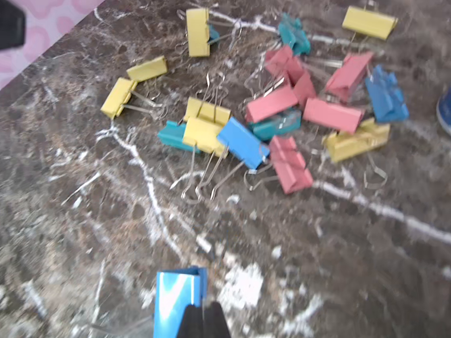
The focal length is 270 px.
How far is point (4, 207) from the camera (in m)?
0.338
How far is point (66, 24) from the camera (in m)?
0.502
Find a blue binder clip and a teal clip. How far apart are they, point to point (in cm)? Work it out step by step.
Blue binder clip: pixel (390, 108), depth ≈ 25.1 cm
Teal clip: pixel (284, 123), depth ≈ 27.5 cm
Gap across the image ≈ 9.2 cm
Depth gap = 27.5 - 25.1 = 2.4 cm
Total distance = sqrt(gap across the image^2 + depth gap^2) = sqrt(9.2^2 + 2.4^2) = 9.5 cm
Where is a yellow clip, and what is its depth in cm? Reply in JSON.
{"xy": [345, 144], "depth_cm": 24.7}
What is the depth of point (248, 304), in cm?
22.9
